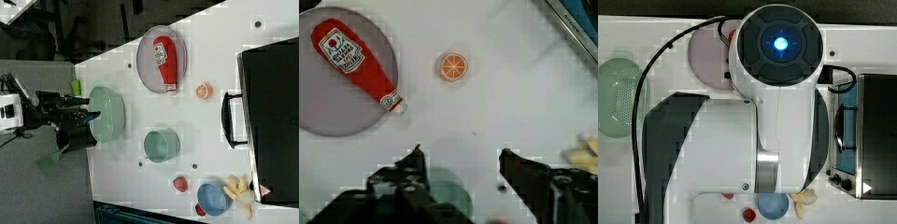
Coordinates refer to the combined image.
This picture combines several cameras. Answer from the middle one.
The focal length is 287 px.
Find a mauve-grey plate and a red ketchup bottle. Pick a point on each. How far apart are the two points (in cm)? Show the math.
Mauve-grey plate: pixel (304, 107), depth: about 54.6 cm
Red ketchup bottle: pixel (354, 62), depth: about 52.1 cm
Difference in the image plane: about 13.0 cm
Depth difference = 54.6 - 52.1 = 2.5 cm
Straight-line distance = sqrt(difference in the image plane^2 + depth difference^2) = sqrt(13.0^2 + 2.5^2) = 13.2 cm
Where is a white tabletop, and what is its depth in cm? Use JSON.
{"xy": [494, 107], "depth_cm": 57.5}
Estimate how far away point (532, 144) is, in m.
0.57
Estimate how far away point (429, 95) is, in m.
0.57
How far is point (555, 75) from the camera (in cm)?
57.8
